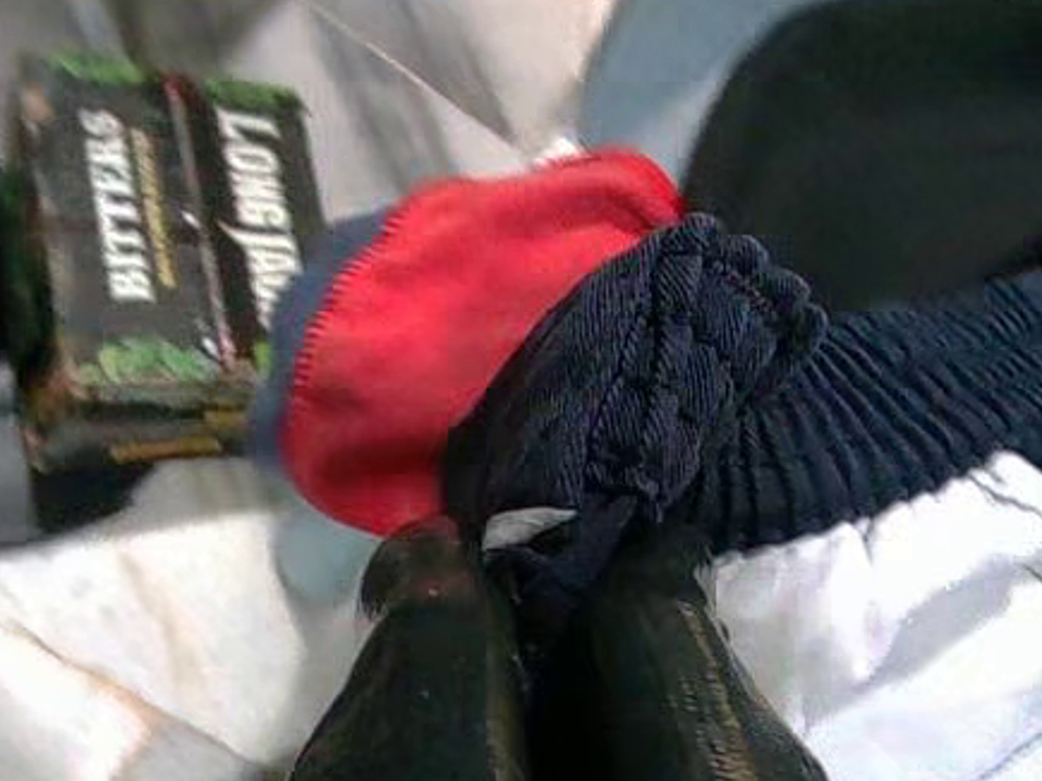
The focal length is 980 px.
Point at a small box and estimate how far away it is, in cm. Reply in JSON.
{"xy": [168, 204], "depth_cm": 61.6}
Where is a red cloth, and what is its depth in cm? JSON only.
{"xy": [434, 305], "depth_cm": 13.1}
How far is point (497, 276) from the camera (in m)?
0.134
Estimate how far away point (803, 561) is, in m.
0.113
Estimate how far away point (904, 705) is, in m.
0.119
